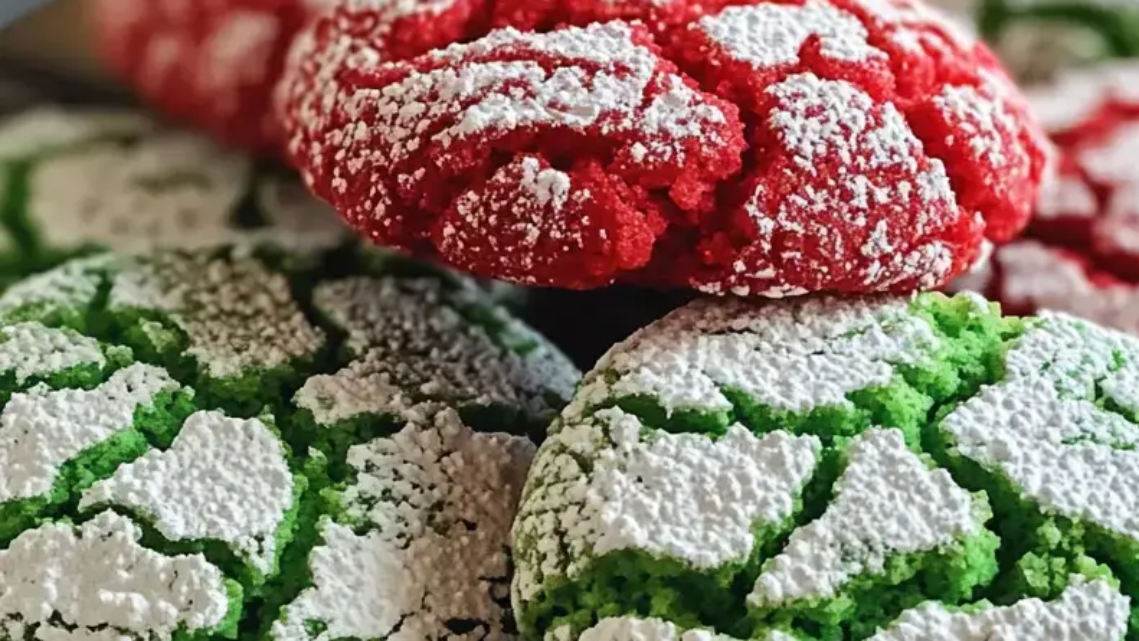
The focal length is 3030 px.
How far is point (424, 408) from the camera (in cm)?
25.8
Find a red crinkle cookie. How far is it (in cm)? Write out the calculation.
Pixel: (661, 113)
Edges: (284, 82), (1038, 147)
Apparent size = √((1038 − 284)² + (147 − 82)²) = 757 px
Real size ≈ 6.2 cm
Depth = focal length × real size ÷ apparent size = 3030 × 6.2 ÷ 757 = 24.8 cm
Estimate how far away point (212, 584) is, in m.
0.240
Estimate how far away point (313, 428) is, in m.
0.254
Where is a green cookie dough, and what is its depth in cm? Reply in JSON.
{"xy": [926, 601], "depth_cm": 23.3}
